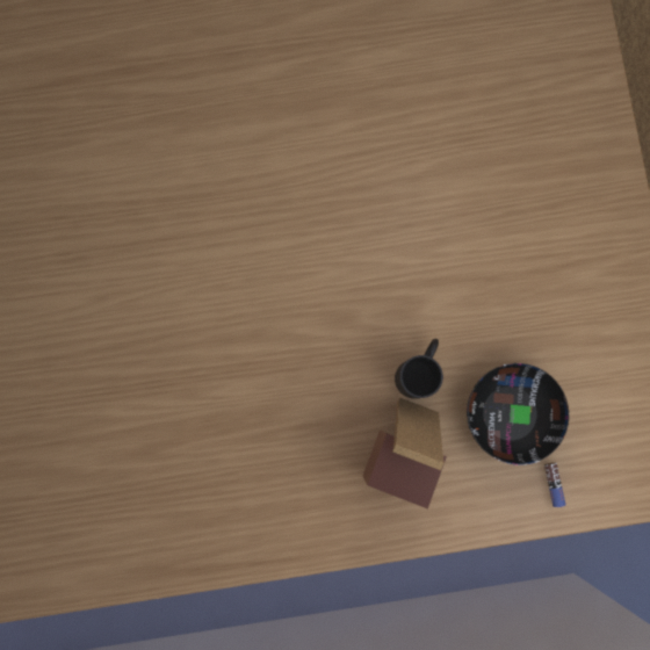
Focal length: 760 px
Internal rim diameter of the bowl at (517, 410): 160 millimeters
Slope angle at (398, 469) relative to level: 0 deg
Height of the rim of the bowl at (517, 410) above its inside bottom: 58 millimeters
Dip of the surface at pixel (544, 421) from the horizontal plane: 38 deg
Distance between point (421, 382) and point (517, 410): 166 millimeters
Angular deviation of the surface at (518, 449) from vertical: 48 deg
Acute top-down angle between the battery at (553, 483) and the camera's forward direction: 9 deg
